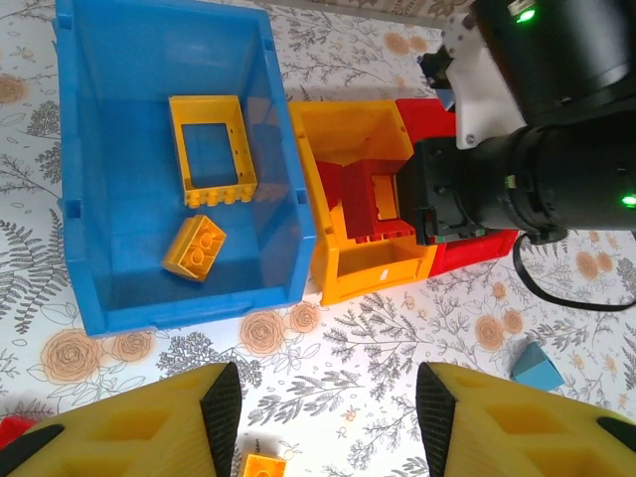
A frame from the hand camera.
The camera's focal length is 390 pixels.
To bring the yellow bin at x=341, y=133 to the blue bin at x=129, y=54, should the robot move it toward the left or the right side of the image?
a) left
b) right
-> a)
The orange lego at x=195, y=247 is the destination. Which way should the yellow bin at x=341, y=133 be pushed: left or right?
a) left
b) right
-> a)
Is the orange lego at x=195, y=247 under 1 inch across?
a) Yes
b) No
-> b)
Down or up in the picture: which way must the yellow bin at x=341, y=133 go to end up at the orange lego at x=195, y=247?
a) up
b) down
-> b)
Assuming the blue bin at x=129, y=54 stays put, should the yellow bin at x=341, y=133 be carried down or up in the picture to reach it?
a) down
b) up
-> b)
